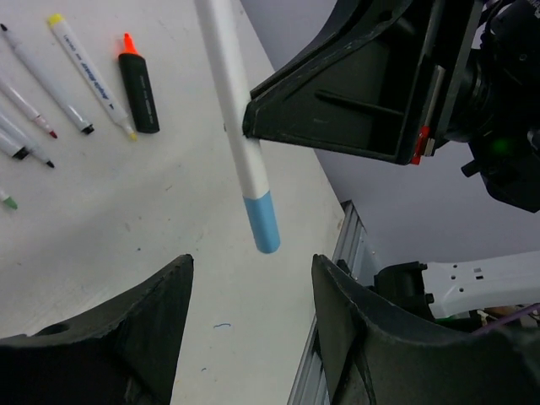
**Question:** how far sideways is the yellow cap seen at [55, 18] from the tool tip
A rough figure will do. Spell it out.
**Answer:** seventeen centimetres to the left

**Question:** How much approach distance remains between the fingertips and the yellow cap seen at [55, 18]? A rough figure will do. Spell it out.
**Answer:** twenty centimetres

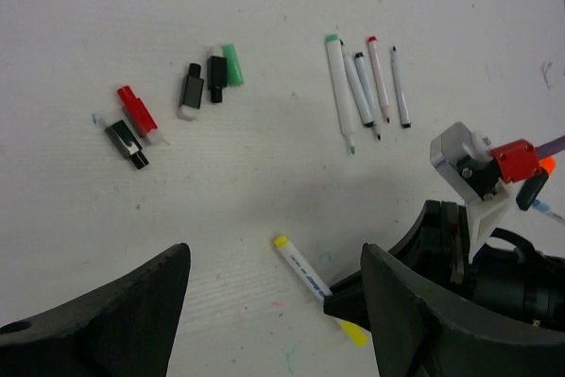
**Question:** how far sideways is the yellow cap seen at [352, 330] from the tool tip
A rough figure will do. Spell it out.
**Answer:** five centimetres to the right

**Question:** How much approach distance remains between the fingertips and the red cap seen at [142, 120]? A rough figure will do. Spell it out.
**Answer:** eleven centimetres

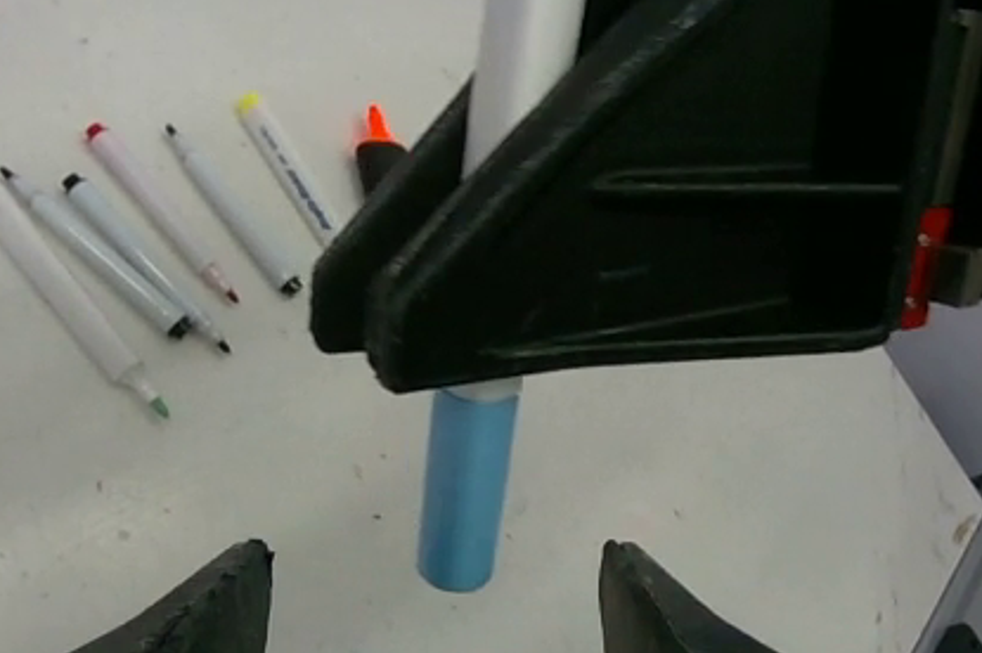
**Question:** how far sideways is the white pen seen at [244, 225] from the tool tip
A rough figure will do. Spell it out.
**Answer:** ten centimetres to the left

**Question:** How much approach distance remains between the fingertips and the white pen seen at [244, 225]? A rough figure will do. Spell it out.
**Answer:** twenty-three centimetres

